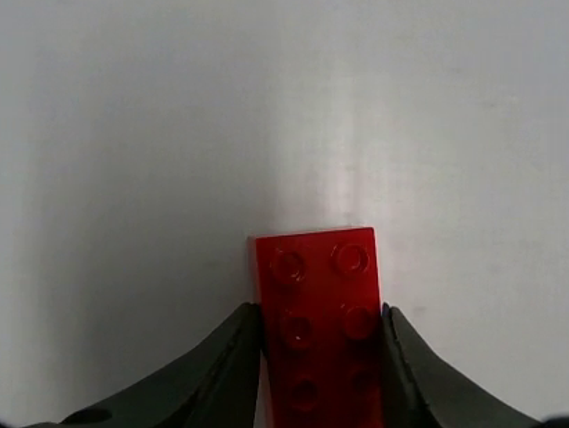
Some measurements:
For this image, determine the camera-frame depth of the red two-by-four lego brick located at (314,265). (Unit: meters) 0.138m
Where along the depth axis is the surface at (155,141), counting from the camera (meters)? 0.160m
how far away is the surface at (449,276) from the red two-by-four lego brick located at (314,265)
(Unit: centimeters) 4.8cm
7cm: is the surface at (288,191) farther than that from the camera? Yes
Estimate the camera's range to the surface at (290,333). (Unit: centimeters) 13.6cm
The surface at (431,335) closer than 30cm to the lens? Yes
